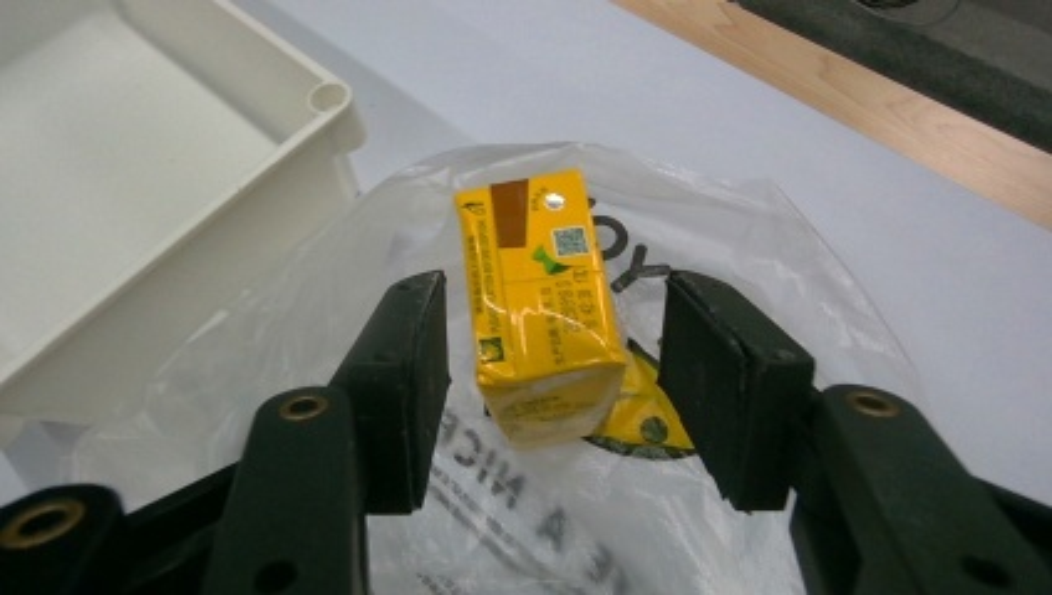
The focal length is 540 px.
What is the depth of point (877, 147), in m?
0.292
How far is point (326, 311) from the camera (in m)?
0.243
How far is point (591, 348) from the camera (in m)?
0.142
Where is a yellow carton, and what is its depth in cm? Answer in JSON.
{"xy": [549, 353], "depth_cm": 14.2}
